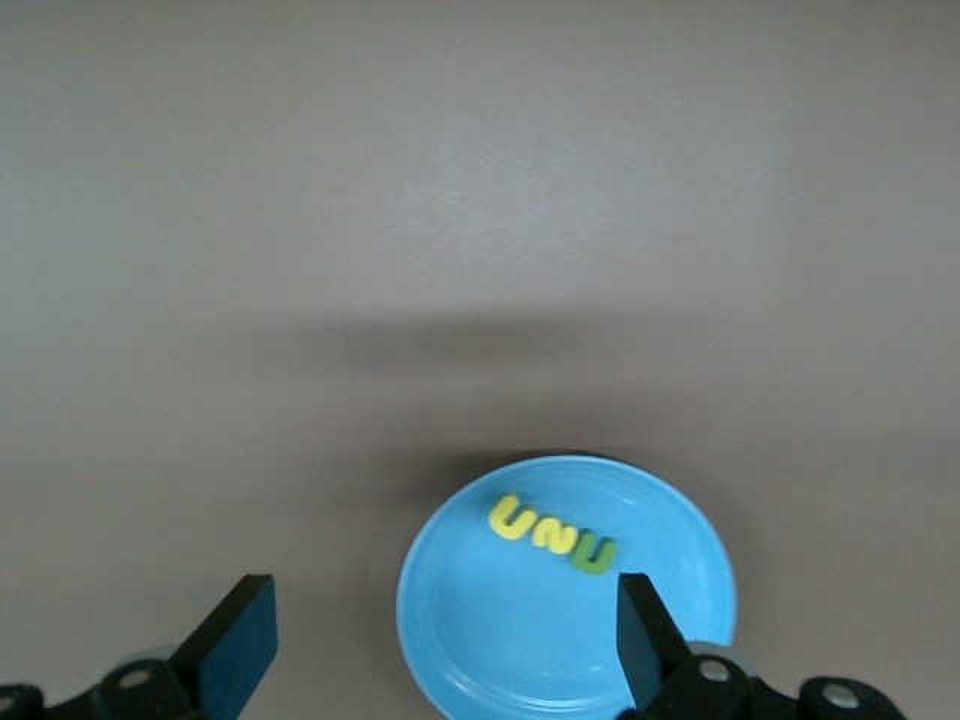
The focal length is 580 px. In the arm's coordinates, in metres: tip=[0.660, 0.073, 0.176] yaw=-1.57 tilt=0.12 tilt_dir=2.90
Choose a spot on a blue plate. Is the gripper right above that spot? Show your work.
Blue plate: at (495, 647)
Where the gripper would land: (475, 409)
Gap right in the picture ≈ 0.010 m
Gap up in the picture ≈ -0.151 m
Picture right, in the arm's axes = (cos(yaw), sin(yaw)) = (cos(-1.57), sin(-1.57)) = (0.001, -1.000)
Picture up, in the arm's axes = (-sin(yaw), cos(yaw)) = (1.000, 0.001)
Move = gap right × picture right + gap up × picture up = 0.010 × (0.001, -1.000) + (-0.151) × (1.000, 0.001) = (-0.151, -0.010) m
Goal = tip + move = (0.660, 0.073) + (-0.151, -0.010) = (0.509, 0.063) m
Distance to move = √((-0.151)² + (-0.010)²) = 0.151 m
Lined up (within 0.02 m)? 0.151 ≥ 0.02, so no
